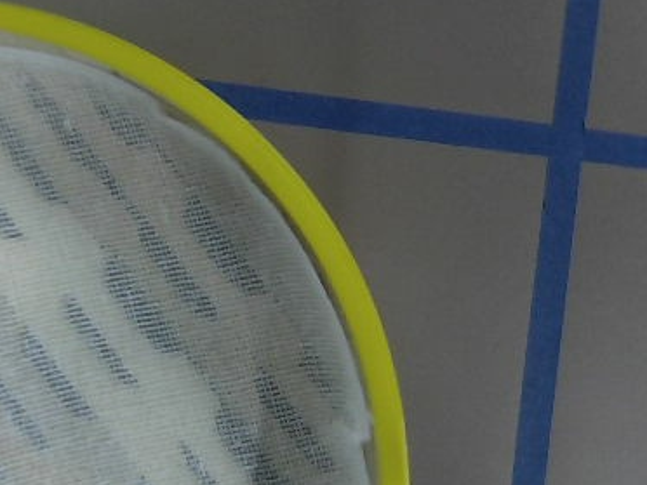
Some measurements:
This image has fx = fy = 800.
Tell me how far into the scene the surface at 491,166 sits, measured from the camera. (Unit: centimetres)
About 24.4 cm
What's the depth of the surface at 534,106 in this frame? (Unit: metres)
About 0.246 m
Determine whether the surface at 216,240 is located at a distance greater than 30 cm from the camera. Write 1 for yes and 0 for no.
0
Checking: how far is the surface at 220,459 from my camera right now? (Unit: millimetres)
About 213 mm
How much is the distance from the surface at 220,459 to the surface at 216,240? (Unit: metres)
About 0.059 m
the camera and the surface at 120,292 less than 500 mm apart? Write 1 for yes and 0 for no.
1
